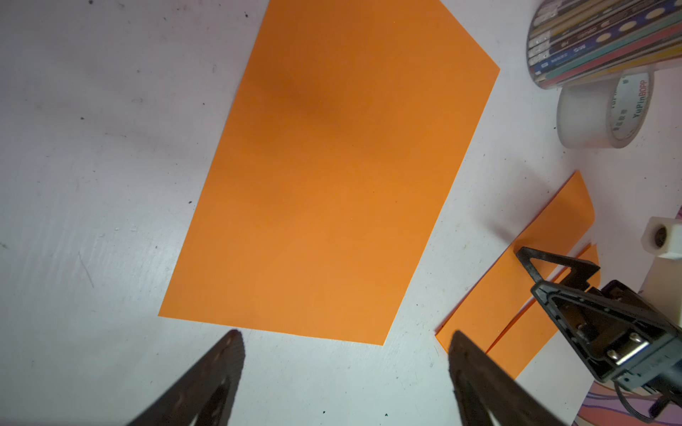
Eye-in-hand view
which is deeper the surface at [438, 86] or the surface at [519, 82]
The surface at [519, 82]

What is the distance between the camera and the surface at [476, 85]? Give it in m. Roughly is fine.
0.23 meters

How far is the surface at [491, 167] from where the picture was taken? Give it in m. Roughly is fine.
0.27 meters

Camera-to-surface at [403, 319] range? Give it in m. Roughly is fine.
0.26 meters

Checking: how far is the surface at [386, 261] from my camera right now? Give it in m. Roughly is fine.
0.24 meters

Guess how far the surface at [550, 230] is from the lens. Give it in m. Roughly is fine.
0.34 meters

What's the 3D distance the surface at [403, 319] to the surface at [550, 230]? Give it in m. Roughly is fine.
0.26 meters

